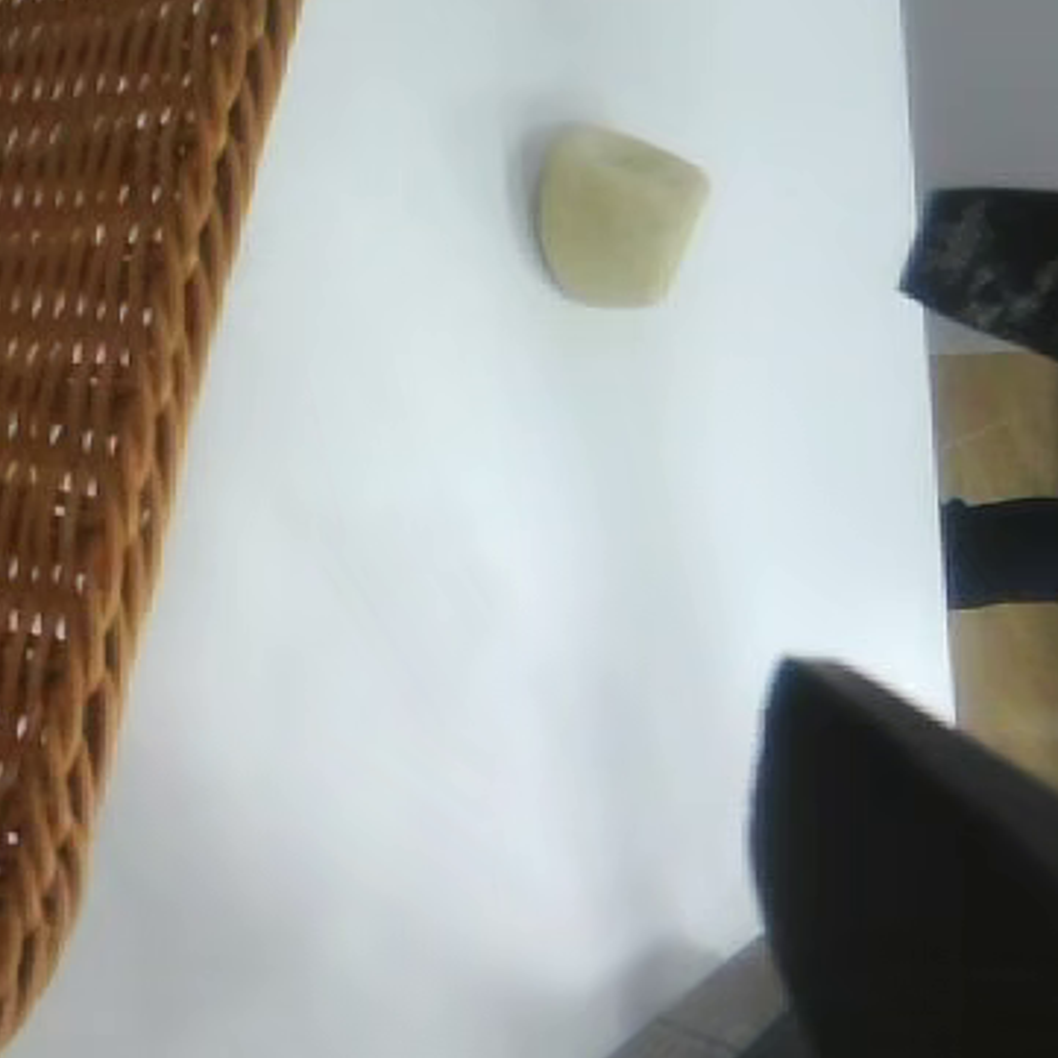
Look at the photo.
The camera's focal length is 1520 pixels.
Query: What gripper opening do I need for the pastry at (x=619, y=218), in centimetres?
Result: 5.2 centimetres
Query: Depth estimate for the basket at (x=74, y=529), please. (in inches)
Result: 9.8 inches
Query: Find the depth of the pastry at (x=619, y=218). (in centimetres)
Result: 47.8 centimetres
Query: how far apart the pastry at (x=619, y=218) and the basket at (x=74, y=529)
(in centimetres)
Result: 27.9 centimetres
